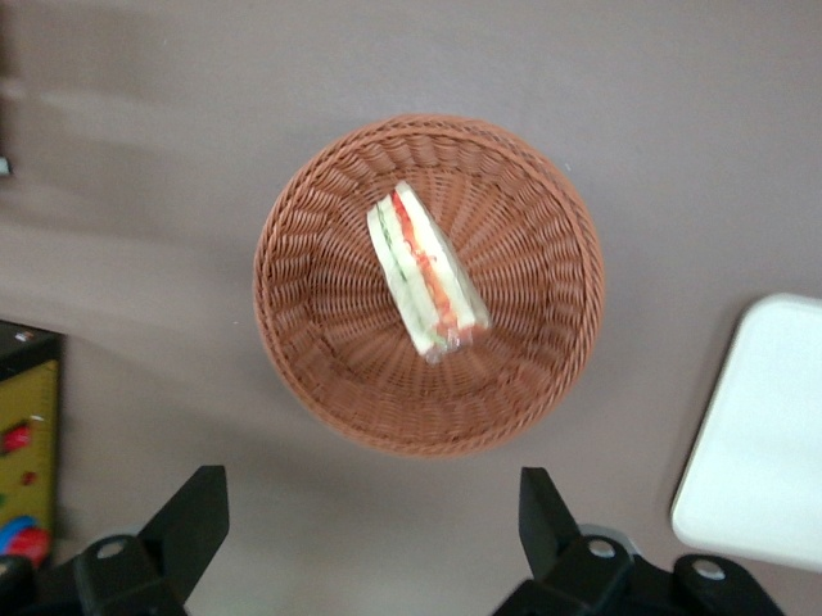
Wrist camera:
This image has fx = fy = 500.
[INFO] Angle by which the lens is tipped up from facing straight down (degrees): 14°
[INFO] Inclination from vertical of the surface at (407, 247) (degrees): 47°
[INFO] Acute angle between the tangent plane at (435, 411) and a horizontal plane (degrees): 43°
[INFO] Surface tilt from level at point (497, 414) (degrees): 58°
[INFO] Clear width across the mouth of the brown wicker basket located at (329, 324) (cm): 27.3 cm
